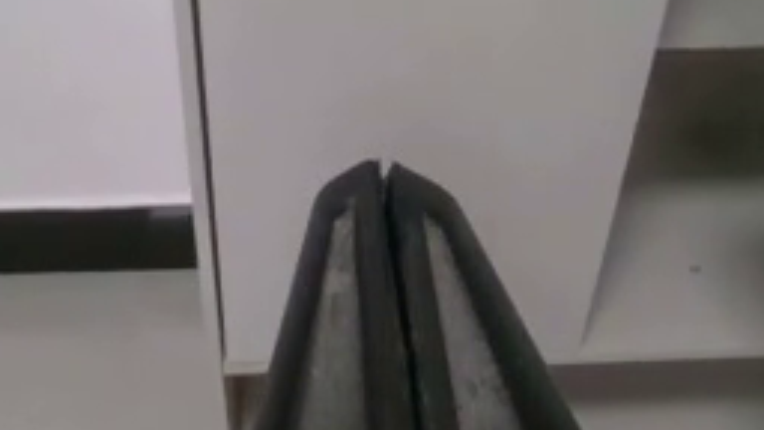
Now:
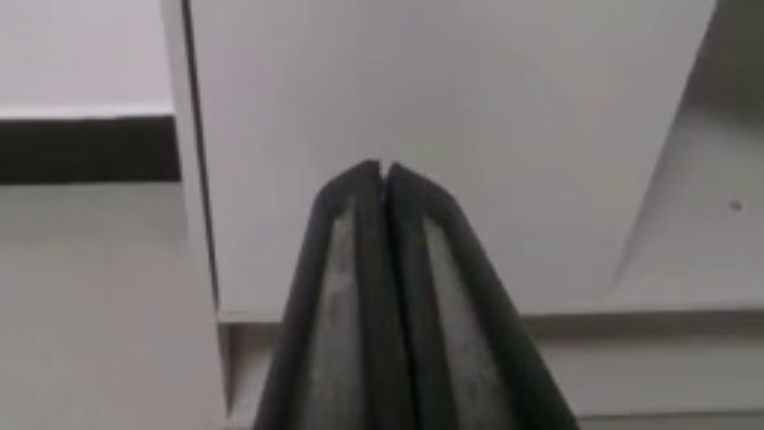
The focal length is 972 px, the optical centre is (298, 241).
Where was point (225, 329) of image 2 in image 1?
[231, 382]
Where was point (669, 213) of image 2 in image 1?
[634, 275]
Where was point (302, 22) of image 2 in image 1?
[298, 87]
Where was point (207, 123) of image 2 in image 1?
[216, 179]
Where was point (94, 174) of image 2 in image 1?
[107, 260]
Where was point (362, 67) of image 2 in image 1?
[349, 127]
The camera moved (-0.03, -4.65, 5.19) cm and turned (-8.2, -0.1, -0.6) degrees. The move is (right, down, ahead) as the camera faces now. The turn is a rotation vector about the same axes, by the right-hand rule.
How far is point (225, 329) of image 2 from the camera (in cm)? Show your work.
Same point in image 1: (231, 382)
Lens distortion: small
Without the rotation = (231, 382) rotated by (8.2, 0.1, 0.6) degrees = (233, 241)
Shift in y = 241 - 329 = -88 px
Pixels from centre = 241 - 241 = 0 px
Depth = (focal length * move down - pixels from centre * move ahead) / shift = (972 * (-4.65) - 0 * 5.19) / (-88) = (-4519.8 - 0) / (-88) = -4519.8 / (-88) = 51.4 cm
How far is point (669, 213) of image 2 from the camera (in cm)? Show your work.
Same point in image 1: (634, 275)
Lens distortion: small
Without the rotation = (634, 275) rotated by (8.2, 0.1, 0.6) degrees = (638, 139)
Shift in y = 139 - 213 = -74 px
Pixels from centre = 139 - 241 = -102 px
Depth = (focal length * move down - pixels from centre * move ahead) / shift = (972 * (-4.65) - (-102) * 5.19) / (-74) = (-4519.8 - (-529.38)) / (-74) = -3990.42 / (-74) = 53.9 cm
